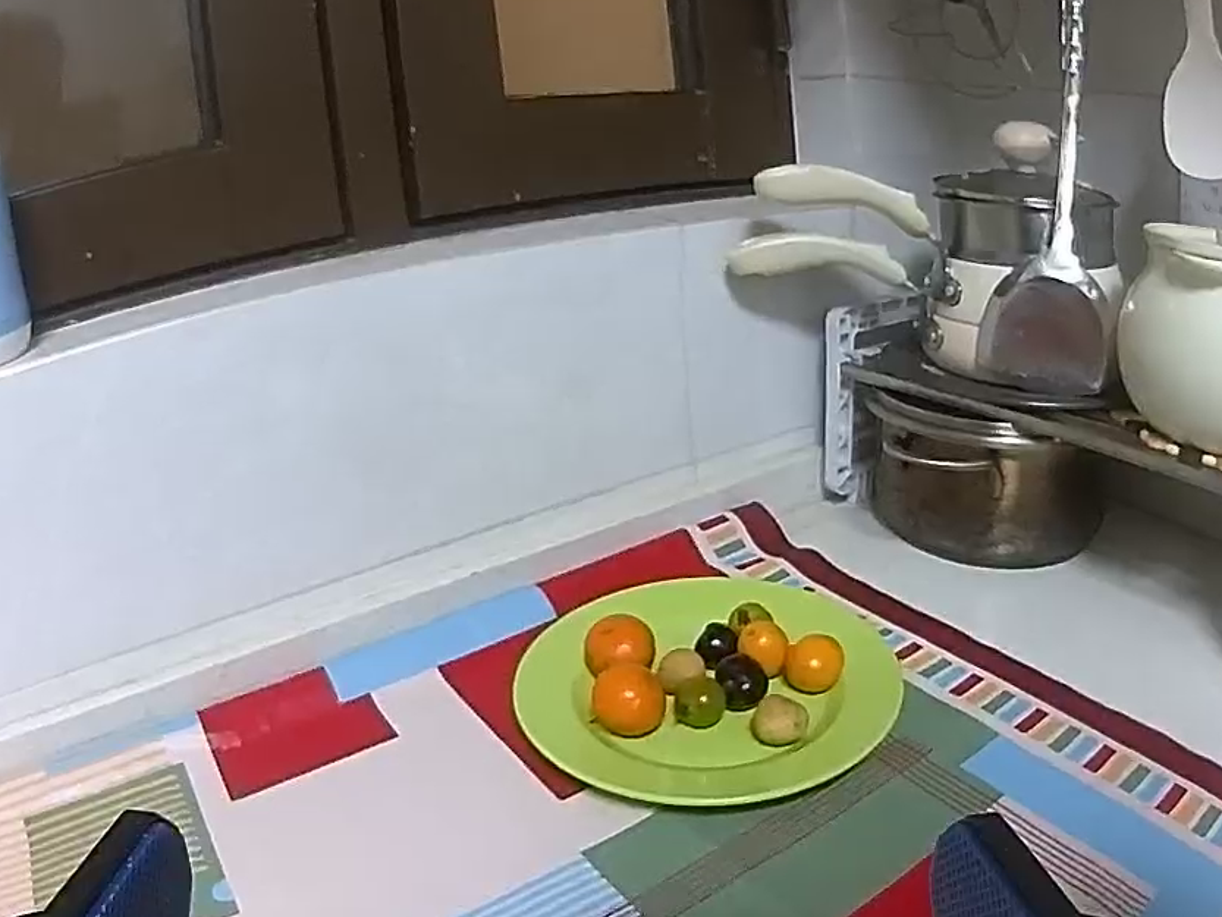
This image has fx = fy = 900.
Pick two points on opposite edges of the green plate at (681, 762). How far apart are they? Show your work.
Real size ≈ 22.0 cm
Edges: (514, 691), (902, 691)
Size in pixels = 902 - 514 = 388 px
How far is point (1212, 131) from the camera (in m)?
0.435
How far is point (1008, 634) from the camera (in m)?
0.538
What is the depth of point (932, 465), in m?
0.611
